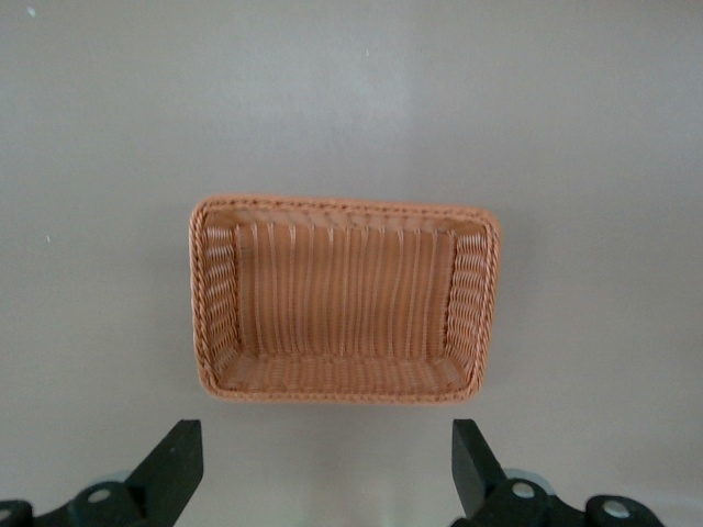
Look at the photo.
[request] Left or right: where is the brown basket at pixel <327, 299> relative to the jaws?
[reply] left
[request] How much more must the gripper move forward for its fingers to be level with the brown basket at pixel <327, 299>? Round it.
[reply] roughly 38 cm
